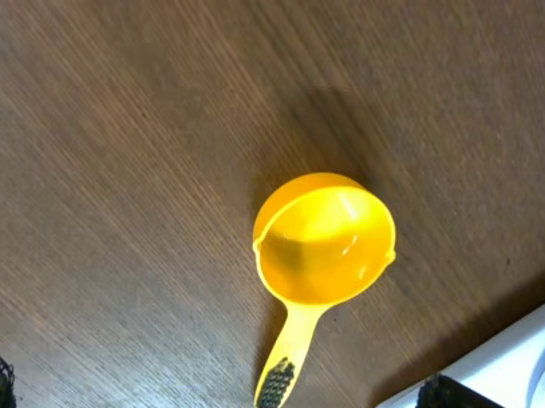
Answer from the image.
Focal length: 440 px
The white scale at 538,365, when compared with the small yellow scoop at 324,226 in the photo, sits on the right.
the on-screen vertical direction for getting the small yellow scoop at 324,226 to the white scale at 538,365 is down
